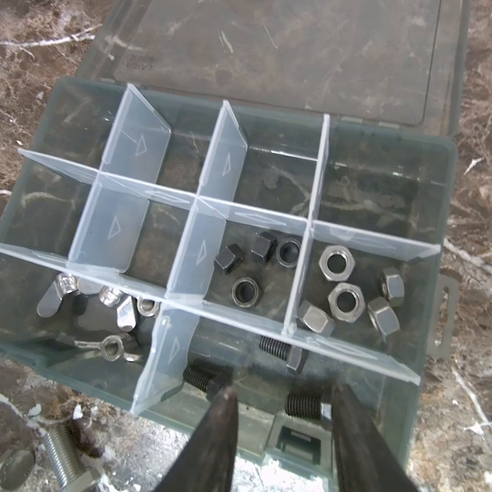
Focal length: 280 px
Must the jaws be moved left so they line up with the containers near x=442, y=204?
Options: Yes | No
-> No
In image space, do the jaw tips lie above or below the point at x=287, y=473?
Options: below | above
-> above
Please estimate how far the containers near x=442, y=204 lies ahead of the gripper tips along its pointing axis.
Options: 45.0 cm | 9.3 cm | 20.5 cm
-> 9.3 cm
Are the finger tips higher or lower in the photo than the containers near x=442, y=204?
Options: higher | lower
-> lower
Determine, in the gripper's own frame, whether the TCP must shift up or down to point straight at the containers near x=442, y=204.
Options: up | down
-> up
